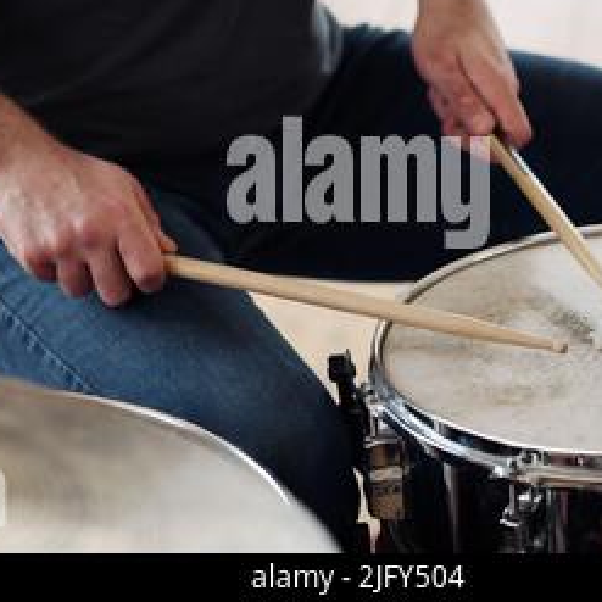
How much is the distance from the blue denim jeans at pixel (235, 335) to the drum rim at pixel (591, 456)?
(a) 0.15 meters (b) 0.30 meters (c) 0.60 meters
b
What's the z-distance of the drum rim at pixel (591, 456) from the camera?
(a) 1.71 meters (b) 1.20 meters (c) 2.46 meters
a
